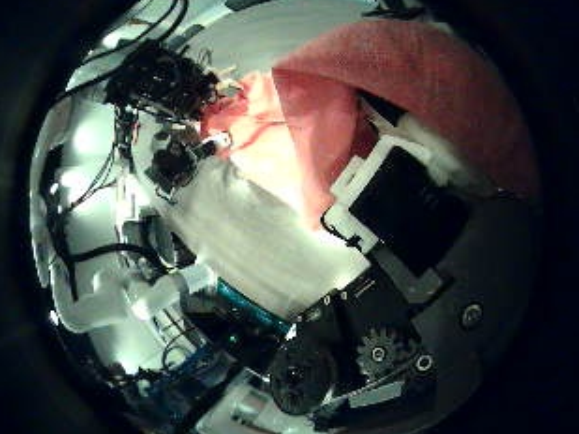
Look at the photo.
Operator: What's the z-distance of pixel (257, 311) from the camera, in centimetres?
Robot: It's roughly 43.8 centimetres from the lens.
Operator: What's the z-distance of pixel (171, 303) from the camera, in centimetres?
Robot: It's roughly 31.1 centimetres from the lens.
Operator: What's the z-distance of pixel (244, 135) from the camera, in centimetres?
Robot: It's roughly 22.1 centimetres from the lens.
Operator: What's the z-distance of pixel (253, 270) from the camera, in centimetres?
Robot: It's roughly 30.7 centimetres from the lens.
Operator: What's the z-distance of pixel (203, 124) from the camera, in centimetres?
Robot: It's roughly 18.9 centimetres from the lens.
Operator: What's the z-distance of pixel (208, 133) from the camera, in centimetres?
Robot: It's roughly 20.5 centimetres from the lens.
